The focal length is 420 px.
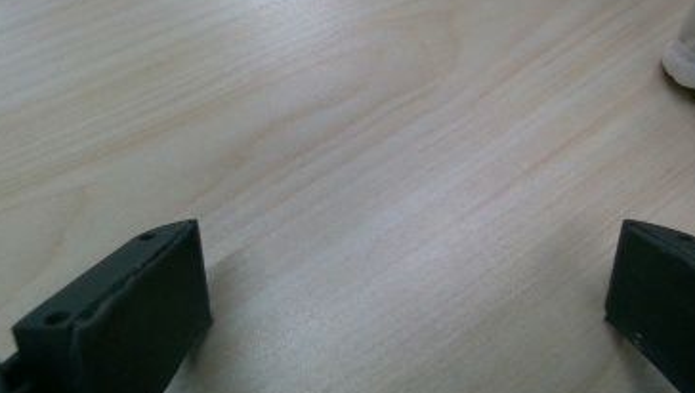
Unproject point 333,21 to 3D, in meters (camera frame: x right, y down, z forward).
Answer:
(-0.005, -0.062, 0.148)

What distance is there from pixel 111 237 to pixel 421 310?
0.08m

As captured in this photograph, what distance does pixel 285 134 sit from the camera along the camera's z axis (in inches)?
4.99

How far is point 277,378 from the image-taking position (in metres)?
0.10

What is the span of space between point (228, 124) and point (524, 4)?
11.3 centimetres

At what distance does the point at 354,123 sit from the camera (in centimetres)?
12.8

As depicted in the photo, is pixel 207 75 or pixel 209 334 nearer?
pixel 209 334

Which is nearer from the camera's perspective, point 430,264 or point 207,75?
point 430,264

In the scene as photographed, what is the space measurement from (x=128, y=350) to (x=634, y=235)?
0.09 m

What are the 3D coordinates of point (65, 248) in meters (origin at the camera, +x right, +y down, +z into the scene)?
(-0.075, 0.014, 0.112)

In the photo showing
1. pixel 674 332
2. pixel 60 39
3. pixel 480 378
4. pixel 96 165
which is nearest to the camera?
pixel 674 332

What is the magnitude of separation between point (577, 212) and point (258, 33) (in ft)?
0.39

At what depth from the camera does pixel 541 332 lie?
0.317 ft

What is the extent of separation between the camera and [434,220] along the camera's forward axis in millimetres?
112

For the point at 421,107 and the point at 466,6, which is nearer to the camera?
the point at 421,107

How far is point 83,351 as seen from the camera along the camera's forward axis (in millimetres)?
55

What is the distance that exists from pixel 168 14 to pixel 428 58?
95 millimetres

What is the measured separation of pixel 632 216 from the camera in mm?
110

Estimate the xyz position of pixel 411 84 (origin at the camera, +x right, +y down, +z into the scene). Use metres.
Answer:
(0.021, -0.036, 0.134)

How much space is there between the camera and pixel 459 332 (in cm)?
9.8

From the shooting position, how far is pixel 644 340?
7.4cm

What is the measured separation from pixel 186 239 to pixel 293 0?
0.360 feet

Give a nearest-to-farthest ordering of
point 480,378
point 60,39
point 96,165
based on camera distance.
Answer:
point 480,378
point 96,165
point 60,39
